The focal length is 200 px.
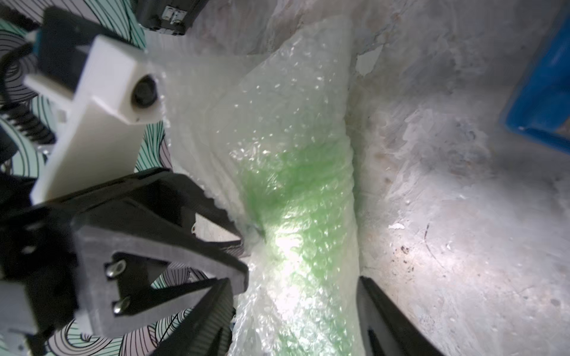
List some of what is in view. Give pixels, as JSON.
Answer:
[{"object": "wrapped glass", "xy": [295, 216]}]

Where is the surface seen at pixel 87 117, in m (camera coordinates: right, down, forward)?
(-0.097, -0.026, 0.096)

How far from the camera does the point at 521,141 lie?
0.315 feet

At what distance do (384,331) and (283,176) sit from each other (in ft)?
0.280

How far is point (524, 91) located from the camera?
9.0cm

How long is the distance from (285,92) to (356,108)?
58mm

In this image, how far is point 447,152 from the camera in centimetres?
11.7

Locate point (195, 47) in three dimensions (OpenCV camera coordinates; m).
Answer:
(-0.145, -0.187, 0.309)

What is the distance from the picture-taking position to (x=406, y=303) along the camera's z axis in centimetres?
15.2

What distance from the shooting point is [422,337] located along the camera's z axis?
0.062 metres

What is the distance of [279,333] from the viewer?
6.10 inches

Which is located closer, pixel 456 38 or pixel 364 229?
pixel 456 38

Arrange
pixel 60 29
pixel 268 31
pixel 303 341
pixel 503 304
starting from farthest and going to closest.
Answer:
pixel 268 31 > pixel 303 341 > pixel 503 304 > pixel 60 29

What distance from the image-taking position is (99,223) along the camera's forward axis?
0.093 metres

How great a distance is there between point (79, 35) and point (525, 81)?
20.4 centimetres

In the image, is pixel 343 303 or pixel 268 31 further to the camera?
pixel 268 31

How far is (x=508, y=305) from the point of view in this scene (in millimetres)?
112

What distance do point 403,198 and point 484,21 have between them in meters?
0.096
